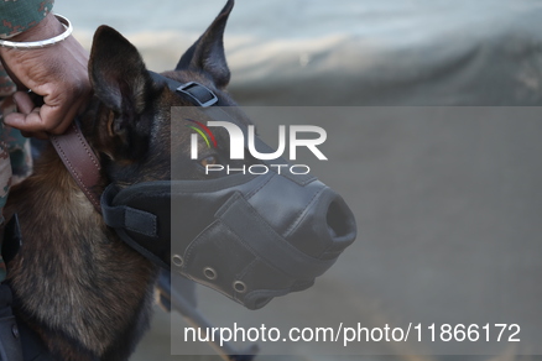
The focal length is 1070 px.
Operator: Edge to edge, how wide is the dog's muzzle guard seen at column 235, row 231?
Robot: Edge to edge, the dog's muzzle guard seen at column 235, row 231 spans 10.2 cm.
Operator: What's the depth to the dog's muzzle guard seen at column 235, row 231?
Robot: From the viewpoint of this photo, the dog's muzzle guard seen at column 235, row 231 is 89.5 cm away.
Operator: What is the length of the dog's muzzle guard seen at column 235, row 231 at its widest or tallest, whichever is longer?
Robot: The actual length of the dog's muzzle guard seen at column 235, row 231 is close to 20.7 cm.
